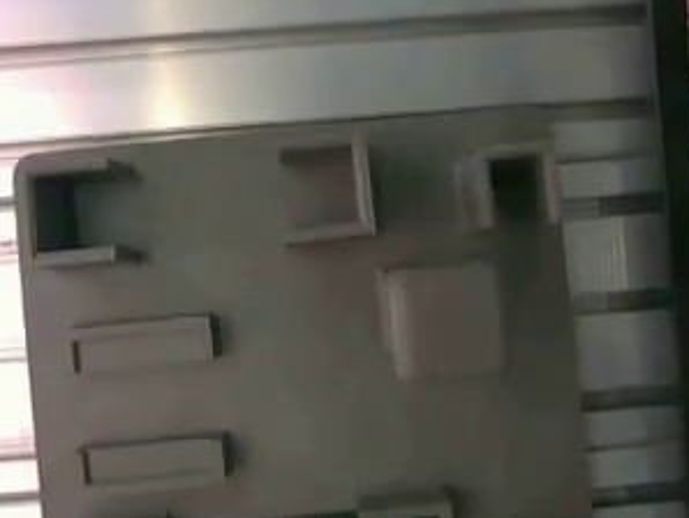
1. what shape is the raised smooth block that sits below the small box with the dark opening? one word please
square
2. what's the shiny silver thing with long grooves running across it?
a grooved metal surface
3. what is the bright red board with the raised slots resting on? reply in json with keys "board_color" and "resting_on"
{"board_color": "grey, not bright red", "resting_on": "a silver grooved metal surface"}
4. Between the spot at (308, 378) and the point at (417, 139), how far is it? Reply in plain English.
My estimate is 10 centimetres.
